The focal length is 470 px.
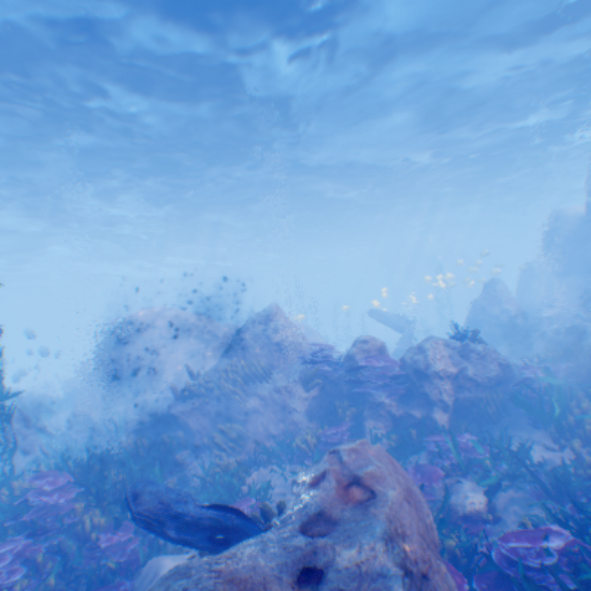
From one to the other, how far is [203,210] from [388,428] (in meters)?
25.9

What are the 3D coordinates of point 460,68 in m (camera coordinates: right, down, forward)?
(6.13, -8.34, 18.18)

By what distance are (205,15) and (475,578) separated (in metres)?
14.6

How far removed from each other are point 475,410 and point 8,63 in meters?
16.5

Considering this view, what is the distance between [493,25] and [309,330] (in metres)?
14.5

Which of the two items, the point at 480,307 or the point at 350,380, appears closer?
the point at 350,380

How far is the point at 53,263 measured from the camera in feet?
154

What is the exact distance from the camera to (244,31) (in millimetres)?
14462

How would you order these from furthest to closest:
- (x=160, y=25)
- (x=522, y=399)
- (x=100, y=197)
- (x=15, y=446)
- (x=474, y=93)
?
1. (x=100, y=197)
2. (x=474, y=93)
3. (x=160, y=25)
4. (x=15, y=446)
5. (x=522, y=399)

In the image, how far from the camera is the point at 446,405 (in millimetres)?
10942

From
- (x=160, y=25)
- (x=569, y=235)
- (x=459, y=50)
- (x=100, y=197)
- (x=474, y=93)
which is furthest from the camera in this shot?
(x=100, y=197)

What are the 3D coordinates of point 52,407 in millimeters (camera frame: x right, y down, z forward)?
(-13898, 6498, 26384)

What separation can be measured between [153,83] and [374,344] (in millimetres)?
11747

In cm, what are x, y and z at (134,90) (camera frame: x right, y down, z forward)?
(-559, -704, 1691)

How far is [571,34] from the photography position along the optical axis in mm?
16806

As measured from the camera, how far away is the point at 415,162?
28.7m

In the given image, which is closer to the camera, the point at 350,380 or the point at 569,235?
the point at 350,380

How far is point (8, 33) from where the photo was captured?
43.5 feet

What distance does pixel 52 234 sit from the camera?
3533cm

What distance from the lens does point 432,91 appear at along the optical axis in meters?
19.8

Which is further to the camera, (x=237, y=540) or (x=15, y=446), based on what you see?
(x=15, y=446)

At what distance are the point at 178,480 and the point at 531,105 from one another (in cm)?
2201

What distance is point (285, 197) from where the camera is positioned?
1299 inches
